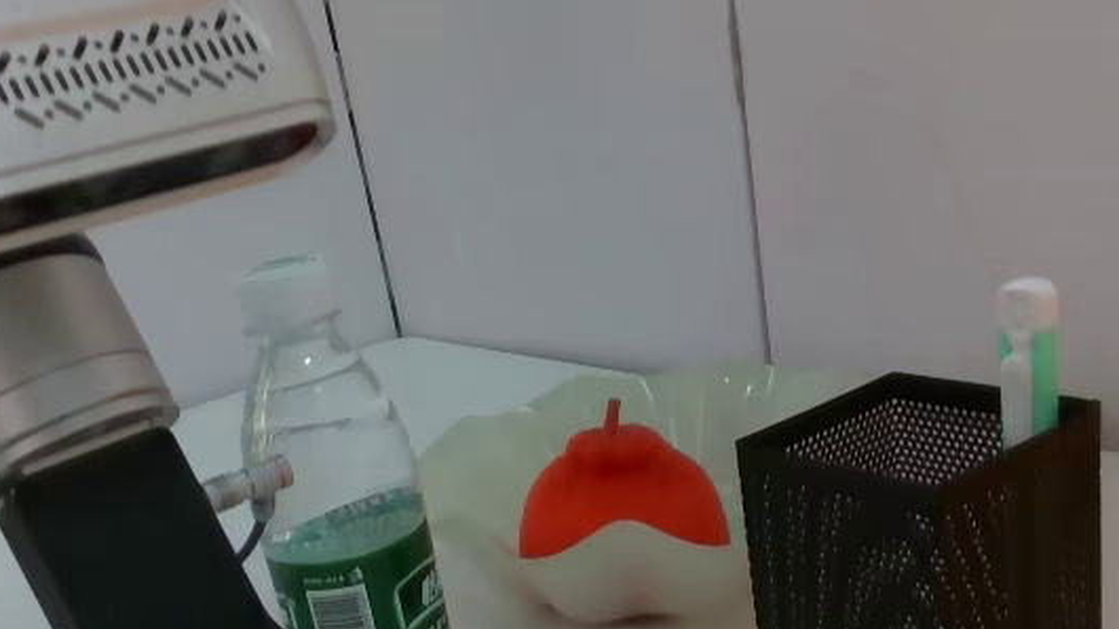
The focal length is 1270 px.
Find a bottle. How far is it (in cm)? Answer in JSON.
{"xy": [347, 545], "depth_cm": 43.2}
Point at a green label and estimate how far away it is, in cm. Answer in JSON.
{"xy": [381, 596], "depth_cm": 43.8}
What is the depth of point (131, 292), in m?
0.956
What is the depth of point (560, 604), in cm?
50.6
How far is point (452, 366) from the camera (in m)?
0.964
